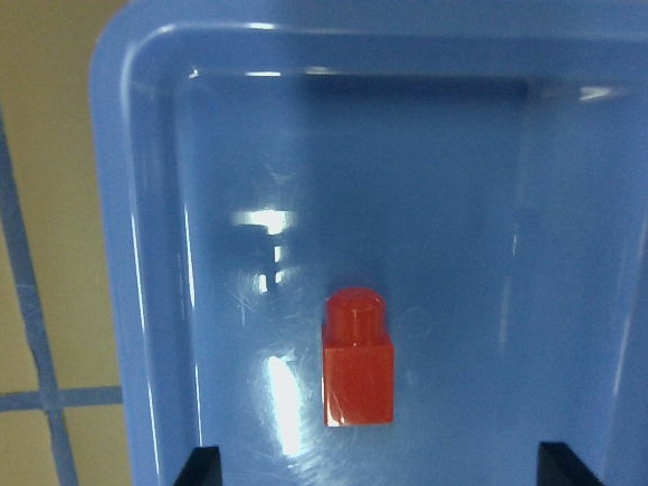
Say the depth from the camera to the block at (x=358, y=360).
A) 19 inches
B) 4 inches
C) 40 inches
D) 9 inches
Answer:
D)
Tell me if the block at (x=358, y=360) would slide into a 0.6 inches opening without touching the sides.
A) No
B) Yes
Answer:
A)
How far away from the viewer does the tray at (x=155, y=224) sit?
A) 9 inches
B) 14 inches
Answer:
A)
